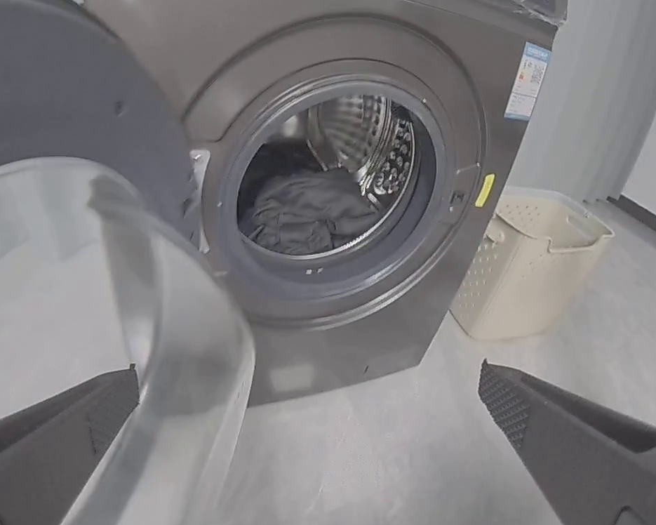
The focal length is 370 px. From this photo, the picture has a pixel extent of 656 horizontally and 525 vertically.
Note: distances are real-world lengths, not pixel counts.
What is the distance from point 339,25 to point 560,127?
1528 mm

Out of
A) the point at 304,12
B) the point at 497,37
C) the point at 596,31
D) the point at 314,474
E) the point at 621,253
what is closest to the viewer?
the point at 304,12

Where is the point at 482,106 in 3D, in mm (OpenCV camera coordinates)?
(211, -201, 438)

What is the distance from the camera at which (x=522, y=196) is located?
98.4 centimetres

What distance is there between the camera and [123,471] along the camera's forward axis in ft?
0.944

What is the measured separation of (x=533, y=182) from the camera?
1.550 meters

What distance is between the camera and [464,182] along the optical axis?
52.2cm

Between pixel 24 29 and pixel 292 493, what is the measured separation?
69.9 cm

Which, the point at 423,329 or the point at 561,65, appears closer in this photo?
the point at 423,329

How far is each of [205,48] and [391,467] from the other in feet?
2.400

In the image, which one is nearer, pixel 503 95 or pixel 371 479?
pixel 503 95

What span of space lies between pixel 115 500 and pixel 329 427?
0.483 m

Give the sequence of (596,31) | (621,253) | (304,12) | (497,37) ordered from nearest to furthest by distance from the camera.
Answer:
(304,12)
(497,37)
(596,31)
(621,253)

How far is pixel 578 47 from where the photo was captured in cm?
114.2

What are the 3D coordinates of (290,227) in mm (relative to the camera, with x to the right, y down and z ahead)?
(-63, -58, 609)

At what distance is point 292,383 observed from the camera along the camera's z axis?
2.245 feet

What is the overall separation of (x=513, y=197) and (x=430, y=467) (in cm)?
73.3

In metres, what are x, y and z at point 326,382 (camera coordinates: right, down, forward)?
(-0.001, 0.242, 0.727)

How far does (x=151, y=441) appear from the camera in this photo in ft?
1.006

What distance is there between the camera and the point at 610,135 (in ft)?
5.297

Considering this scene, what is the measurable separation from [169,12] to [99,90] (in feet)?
0.503

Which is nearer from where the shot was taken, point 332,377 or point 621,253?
point 332,377

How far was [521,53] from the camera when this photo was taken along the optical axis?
1.323ft
